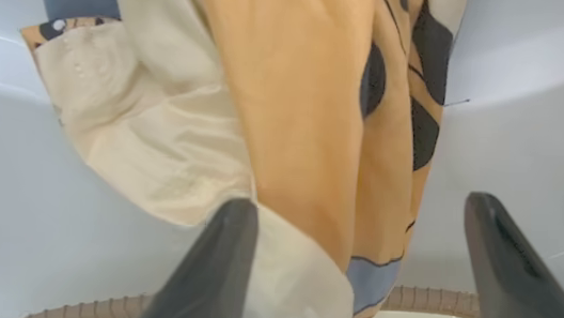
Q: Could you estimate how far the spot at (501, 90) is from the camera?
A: ~18.2 cm
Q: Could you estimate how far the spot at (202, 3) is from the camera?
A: ~14.3 cm
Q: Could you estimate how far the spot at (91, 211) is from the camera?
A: ~25.4 cm
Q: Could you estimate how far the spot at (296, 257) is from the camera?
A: ~14.1 cm
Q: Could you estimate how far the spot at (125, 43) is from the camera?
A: ~16.9 cm
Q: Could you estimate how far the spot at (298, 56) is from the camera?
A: ~12.7 cm
